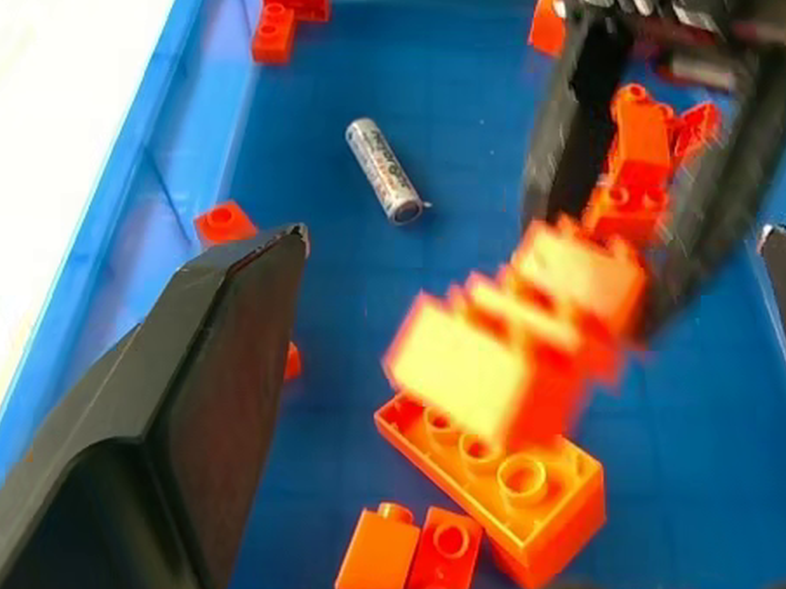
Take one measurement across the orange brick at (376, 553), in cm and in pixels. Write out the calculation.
Physical size ~ 1.5 cm
Edge pixels: (350, 545), (410, 564)
Apparent size = sqrt((410 - 350)**2 + (564 - 545)**2) = 63 px
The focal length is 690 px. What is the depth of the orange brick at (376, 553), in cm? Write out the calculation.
Distance from the camera = focal length * physical size / apparent size = 690 * 1.5 / 63 = 16.4 cm
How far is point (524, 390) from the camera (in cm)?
13.5
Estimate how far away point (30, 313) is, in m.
0.23
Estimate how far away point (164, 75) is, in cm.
21.4
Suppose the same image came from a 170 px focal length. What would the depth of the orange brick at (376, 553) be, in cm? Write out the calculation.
Distance from the camera = focal length * physical size / apparent size = 170 * 1.5 / 63 = 4.0 cm
